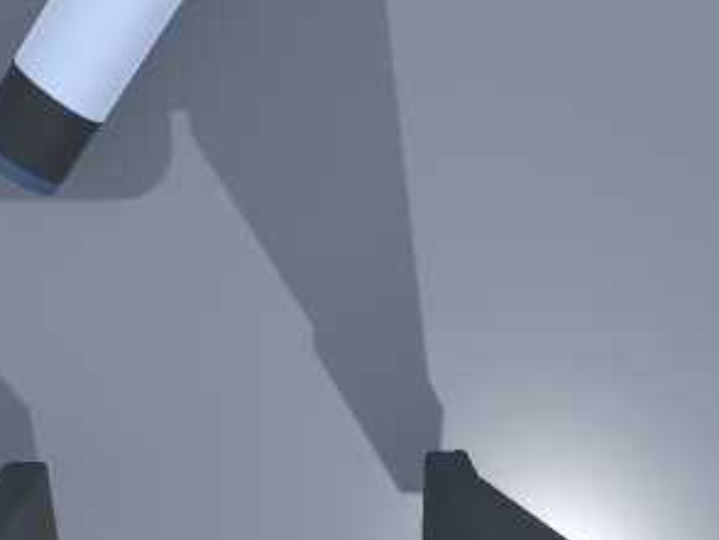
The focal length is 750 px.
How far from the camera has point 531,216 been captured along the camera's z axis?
12.9 centimetres

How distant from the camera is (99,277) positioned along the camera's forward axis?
0.126 metres

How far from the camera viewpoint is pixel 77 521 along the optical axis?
135 millimetres

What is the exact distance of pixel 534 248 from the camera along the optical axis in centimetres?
13.0

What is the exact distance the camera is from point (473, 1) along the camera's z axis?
0.121m

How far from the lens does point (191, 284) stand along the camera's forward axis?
0.127 meters

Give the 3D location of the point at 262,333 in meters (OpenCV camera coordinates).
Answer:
(-0.017, 0.011, 0.130)

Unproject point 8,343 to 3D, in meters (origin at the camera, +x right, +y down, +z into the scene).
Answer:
(-0.062, 0.013, 0.127)

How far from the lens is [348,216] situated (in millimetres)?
127

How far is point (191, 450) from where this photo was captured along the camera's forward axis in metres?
0.134
